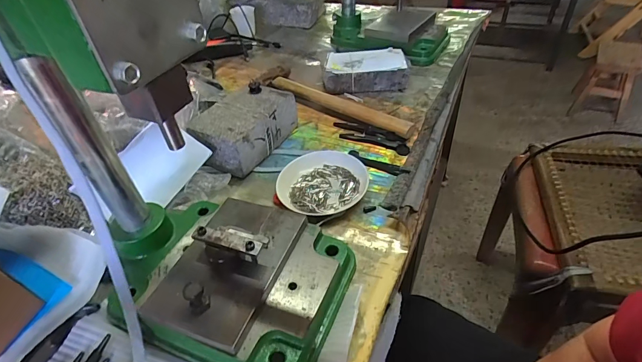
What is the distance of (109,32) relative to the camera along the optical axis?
0.581ft

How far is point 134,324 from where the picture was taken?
0.328 m

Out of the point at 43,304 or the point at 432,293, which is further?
the point at 432,293

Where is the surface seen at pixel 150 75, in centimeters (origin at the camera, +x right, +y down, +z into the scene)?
(-9.5, -5.9, 20.3)

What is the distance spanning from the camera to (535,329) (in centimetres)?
56.7

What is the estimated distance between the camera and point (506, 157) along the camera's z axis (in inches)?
49.29

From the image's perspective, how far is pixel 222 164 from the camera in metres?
0.511

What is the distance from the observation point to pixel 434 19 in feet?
2.479

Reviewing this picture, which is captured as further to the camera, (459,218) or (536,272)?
(459,218)

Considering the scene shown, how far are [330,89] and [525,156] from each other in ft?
1.303

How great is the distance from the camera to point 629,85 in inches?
46.56

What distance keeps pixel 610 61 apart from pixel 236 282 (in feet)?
4.567

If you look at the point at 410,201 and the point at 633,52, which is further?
the point at 633,52

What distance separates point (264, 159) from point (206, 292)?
0.821ft

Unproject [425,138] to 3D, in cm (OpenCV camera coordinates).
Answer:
(15.1, -6.2, 52.6)

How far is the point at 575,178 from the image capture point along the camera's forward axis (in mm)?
654

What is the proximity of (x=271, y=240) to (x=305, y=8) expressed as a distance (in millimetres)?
696

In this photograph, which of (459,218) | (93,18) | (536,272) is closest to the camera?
(93,18)

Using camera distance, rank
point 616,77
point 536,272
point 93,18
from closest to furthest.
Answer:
point 93,18 < point 536,272 < point 616,77

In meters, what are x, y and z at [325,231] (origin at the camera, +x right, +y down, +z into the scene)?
(0.005, 0.060, 0.432)

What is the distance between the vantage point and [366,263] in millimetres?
399

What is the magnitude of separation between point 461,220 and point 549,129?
0.547 m

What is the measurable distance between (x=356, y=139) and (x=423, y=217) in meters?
0.158
